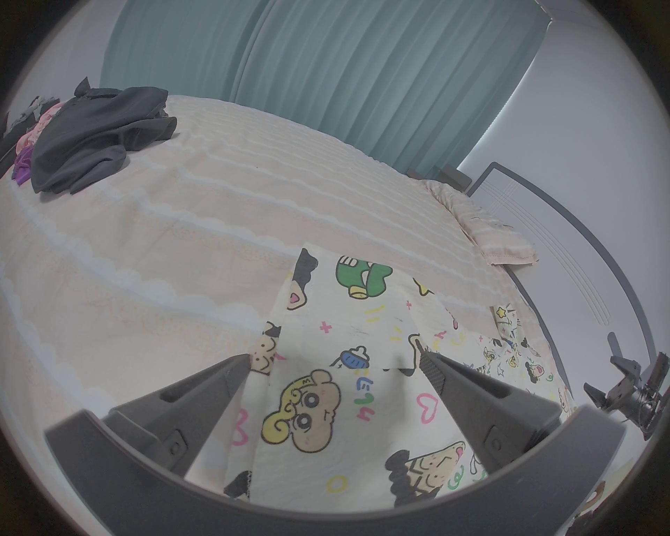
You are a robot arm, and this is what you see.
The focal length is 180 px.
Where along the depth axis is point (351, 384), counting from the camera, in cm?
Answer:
10.2 cm
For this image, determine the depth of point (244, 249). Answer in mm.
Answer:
140 mm
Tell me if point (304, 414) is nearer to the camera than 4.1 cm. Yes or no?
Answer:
no
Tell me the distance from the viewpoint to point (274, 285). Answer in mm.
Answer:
130 mm
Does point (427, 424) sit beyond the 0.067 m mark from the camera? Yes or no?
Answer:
yes
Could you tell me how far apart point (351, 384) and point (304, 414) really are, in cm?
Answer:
3.5 cm
